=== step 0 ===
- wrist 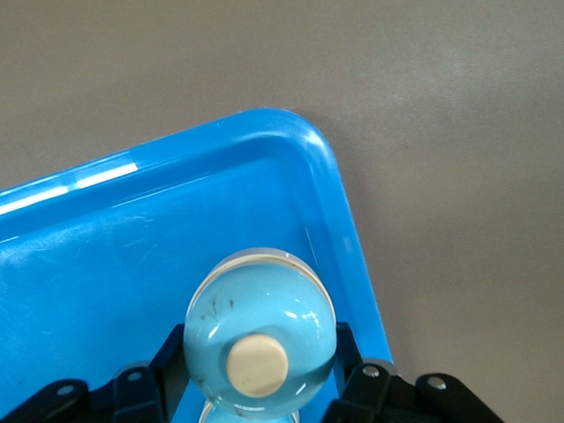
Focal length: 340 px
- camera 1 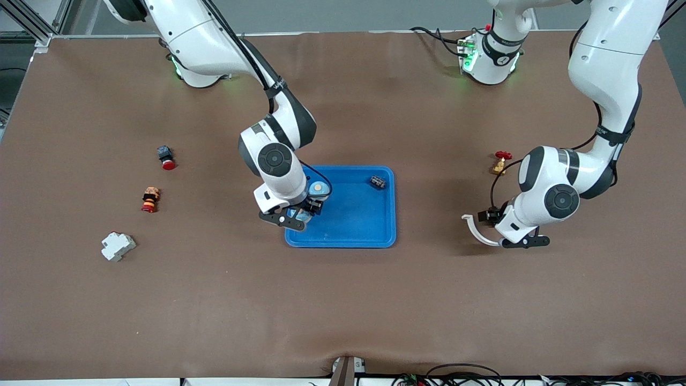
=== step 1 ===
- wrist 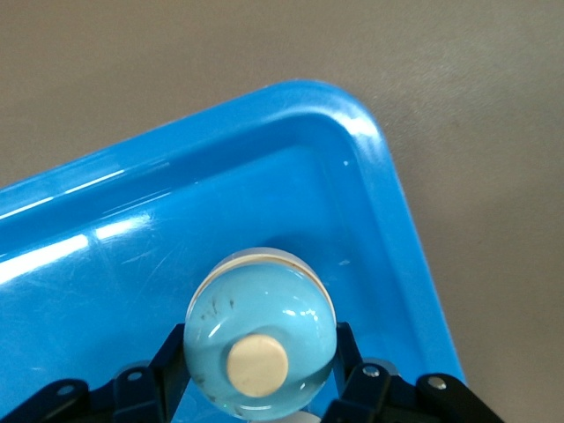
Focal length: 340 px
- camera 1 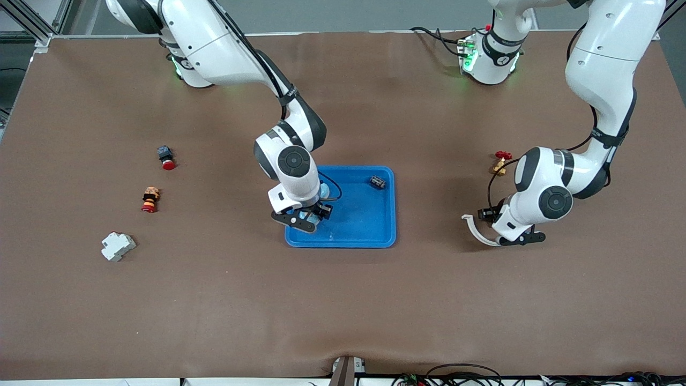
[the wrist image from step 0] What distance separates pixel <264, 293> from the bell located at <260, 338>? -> approx. 1.5 cm
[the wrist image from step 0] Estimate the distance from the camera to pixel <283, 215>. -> approx. 20.5 cm
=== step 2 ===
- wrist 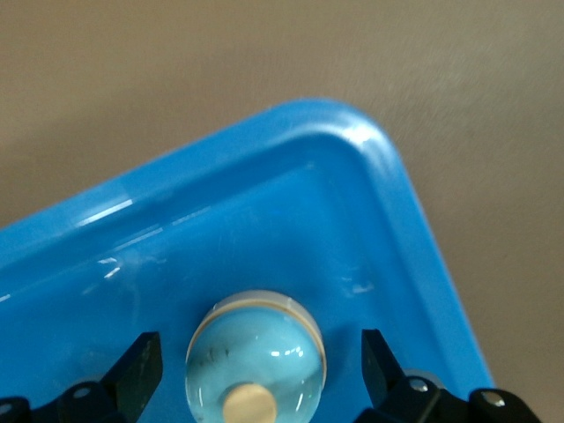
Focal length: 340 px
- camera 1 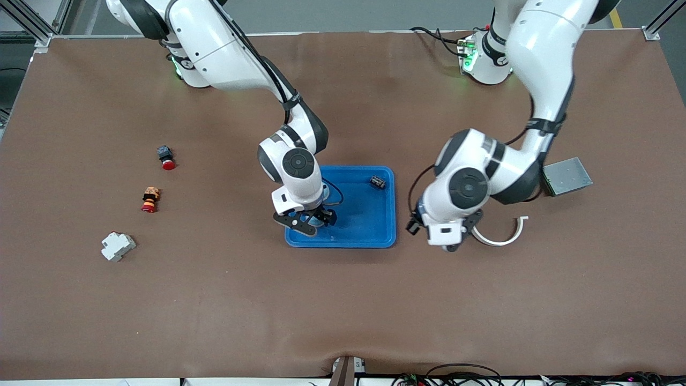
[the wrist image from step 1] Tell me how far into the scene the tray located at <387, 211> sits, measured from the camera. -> approx. 14.3 cm
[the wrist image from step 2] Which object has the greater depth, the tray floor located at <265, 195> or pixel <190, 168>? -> the tray floor located at <265, 195>
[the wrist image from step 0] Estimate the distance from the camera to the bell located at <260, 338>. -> approx. 11.4 cm
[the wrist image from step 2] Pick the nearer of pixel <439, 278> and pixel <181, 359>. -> pixel <439, 278>
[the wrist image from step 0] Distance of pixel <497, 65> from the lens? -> approx. 19.3 cm
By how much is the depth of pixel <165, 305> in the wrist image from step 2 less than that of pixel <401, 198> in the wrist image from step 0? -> 3.8 cm
